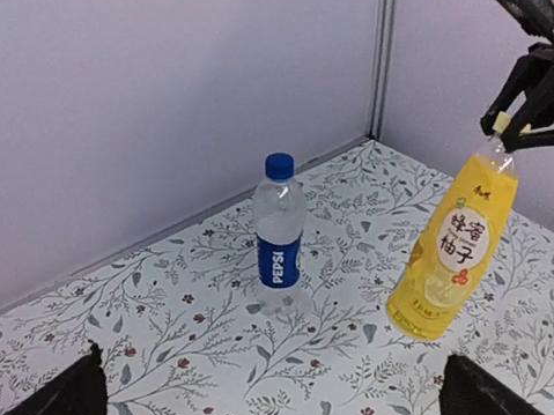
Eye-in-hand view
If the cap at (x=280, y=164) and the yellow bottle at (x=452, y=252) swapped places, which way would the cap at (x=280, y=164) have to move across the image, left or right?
right
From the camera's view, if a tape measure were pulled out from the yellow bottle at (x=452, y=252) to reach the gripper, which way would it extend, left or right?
left
